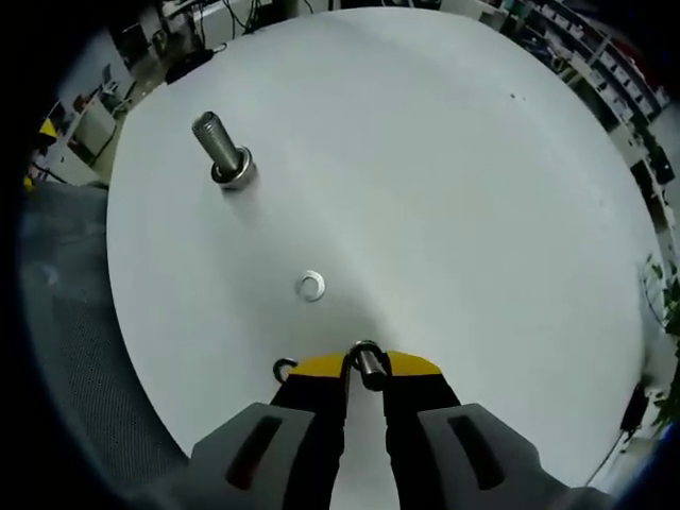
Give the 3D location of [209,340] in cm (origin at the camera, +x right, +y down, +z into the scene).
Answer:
(-10.6, 6.1, 12.8)

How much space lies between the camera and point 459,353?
5.32 inches

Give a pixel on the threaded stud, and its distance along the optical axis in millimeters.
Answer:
(220, 150), 120 millimeters

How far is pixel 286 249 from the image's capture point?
0.148 metres

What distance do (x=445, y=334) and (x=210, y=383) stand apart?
0.174m

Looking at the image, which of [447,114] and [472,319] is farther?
[447,114]

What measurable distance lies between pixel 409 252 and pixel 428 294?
1.25 inches

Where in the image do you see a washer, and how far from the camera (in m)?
(310, 286), 0.142 m

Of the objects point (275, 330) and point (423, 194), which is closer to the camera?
point (275, 330)

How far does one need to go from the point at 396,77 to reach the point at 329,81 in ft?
0.268

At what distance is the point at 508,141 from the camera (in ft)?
0.626

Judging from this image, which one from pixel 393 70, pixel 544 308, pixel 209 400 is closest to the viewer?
pixel 209 400

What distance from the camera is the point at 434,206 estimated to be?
0.161m

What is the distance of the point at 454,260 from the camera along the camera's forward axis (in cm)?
15.1

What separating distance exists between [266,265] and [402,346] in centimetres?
10.5

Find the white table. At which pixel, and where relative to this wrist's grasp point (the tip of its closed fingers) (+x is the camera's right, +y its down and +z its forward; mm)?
(446, 191), offset (60, -106, 38)

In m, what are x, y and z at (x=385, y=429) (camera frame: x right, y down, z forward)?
(0.019, 0.118, 0.118)

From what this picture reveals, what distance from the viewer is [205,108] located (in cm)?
18.7

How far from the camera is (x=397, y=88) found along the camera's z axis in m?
0.199

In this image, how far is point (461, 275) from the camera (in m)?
0.149
